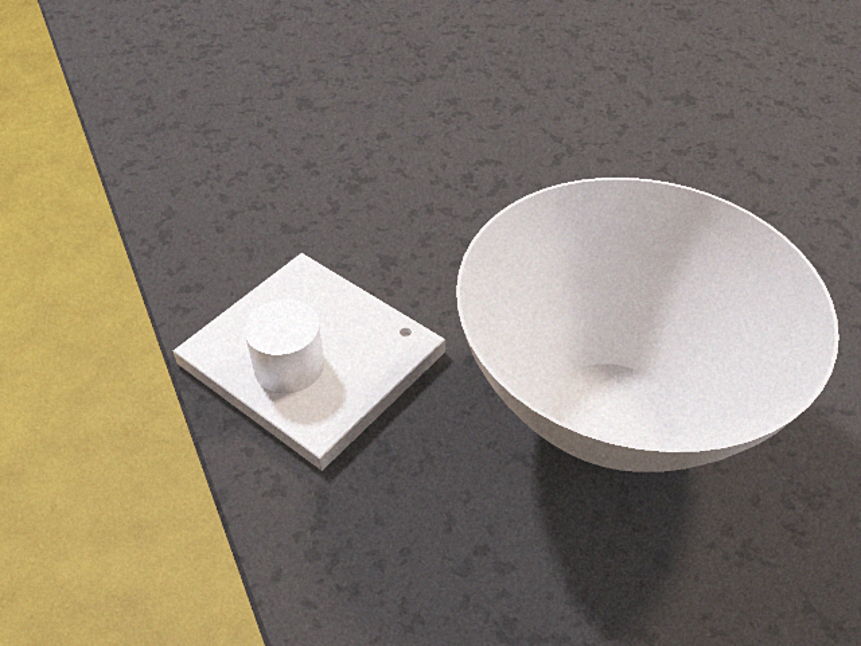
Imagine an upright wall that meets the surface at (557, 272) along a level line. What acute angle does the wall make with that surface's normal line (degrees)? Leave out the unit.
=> 58
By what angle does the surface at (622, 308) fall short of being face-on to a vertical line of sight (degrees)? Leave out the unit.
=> 54
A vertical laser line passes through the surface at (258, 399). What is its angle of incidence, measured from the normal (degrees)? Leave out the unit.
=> 0
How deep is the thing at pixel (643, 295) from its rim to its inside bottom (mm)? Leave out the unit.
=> 69
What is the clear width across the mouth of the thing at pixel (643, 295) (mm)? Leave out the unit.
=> 131
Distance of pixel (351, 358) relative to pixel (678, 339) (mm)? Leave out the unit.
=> 139
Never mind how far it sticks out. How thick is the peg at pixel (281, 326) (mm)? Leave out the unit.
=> 30
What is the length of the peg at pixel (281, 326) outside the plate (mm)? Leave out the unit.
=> 25
